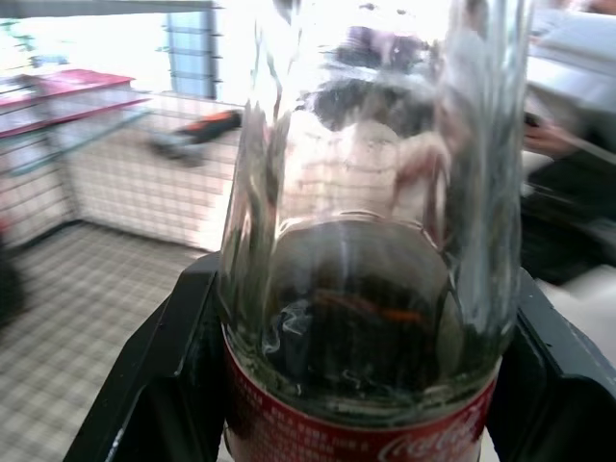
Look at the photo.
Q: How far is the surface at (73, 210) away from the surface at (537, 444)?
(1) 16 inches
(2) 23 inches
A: 1
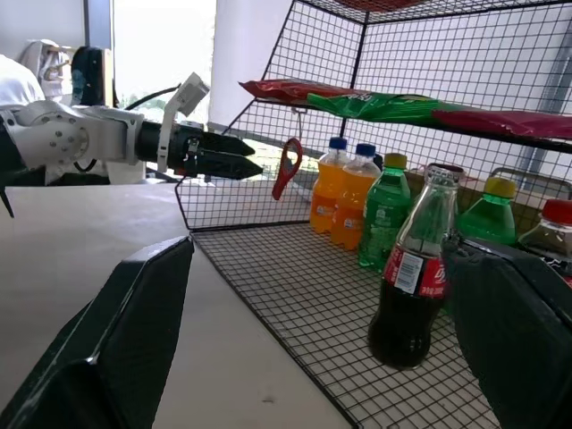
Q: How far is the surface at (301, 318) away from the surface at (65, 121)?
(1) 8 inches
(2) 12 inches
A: 2
